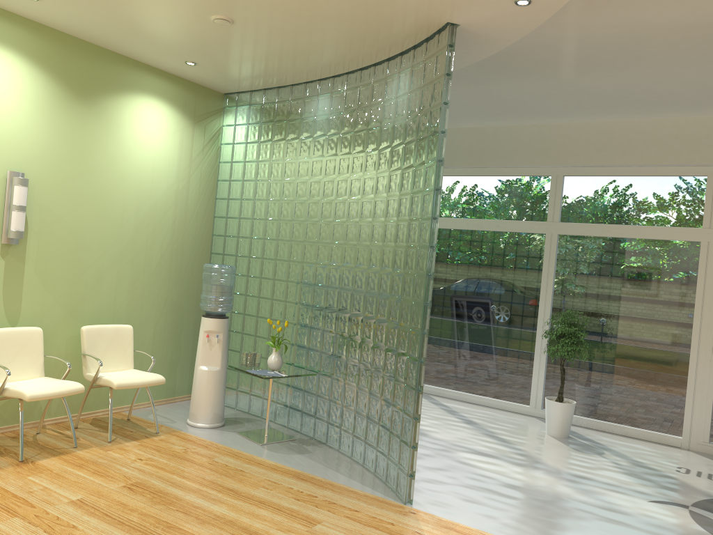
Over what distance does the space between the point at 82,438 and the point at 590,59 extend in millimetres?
5233

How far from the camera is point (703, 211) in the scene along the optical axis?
6.55 metres

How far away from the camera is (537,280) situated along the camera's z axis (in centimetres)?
749

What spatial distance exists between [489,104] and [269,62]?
2.57 metres

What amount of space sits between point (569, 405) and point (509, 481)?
72.0 inches

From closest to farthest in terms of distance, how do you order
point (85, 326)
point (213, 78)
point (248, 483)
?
point (248, 483)
point (85, 326)
point (213, 78)

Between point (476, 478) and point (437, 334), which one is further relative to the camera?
point (437, 334)

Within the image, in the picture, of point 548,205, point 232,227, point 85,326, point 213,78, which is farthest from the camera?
point 548,205

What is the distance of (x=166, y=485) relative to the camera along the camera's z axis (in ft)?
13.9

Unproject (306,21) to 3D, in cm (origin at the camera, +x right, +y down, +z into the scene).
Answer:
(-37, -178, 448)

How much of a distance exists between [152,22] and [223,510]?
362 centimetres

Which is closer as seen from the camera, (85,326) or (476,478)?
(476,478)

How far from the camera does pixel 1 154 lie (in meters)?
4.86

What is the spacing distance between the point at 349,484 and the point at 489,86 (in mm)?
3977

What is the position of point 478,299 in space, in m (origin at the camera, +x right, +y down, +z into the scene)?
(1.55, 0.40, 7.89)

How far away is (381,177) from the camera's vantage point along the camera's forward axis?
5102 mm

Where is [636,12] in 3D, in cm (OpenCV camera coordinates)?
(189, -172, 417)

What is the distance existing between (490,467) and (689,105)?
405 cm

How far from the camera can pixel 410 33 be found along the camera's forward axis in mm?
4523

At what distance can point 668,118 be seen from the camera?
666cm

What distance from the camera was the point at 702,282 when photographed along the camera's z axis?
6.52m

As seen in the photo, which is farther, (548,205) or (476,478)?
(548,205)

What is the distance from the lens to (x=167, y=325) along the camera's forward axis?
20.9 ft
